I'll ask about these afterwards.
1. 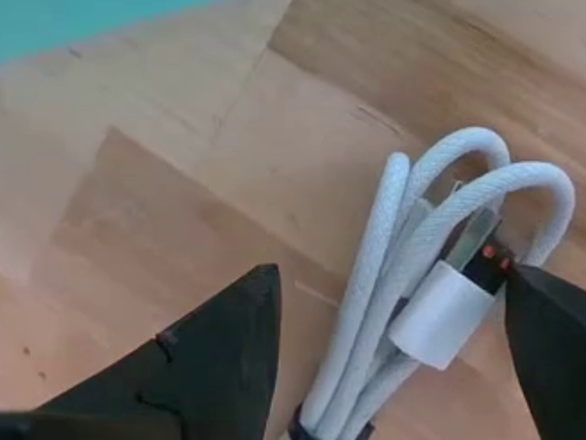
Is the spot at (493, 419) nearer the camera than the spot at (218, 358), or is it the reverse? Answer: the spot at (218, 358)
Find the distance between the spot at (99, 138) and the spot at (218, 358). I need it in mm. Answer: 70 millimeters
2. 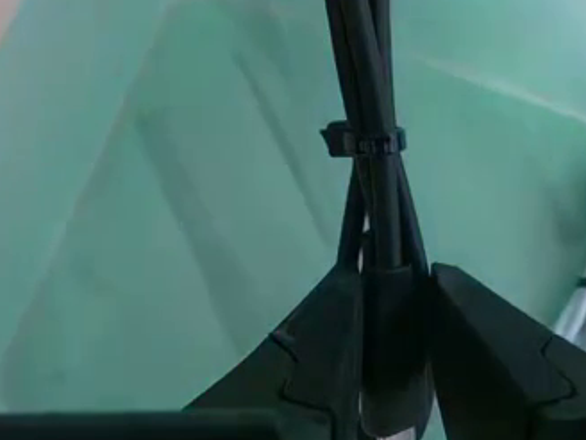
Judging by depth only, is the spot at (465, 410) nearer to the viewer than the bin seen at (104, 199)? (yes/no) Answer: yes
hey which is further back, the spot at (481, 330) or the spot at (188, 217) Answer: the spot at (188, 217)
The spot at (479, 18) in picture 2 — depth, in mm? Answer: 203 millimeters
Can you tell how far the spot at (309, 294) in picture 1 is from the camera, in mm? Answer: 120 millimeters
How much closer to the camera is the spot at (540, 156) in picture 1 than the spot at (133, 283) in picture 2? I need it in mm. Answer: 103 millimeters
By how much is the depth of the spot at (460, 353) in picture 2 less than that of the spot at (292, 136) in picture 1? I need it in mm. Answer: 35 millimeters
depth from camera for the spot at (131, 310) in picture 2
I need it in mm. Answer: 204 millimeters
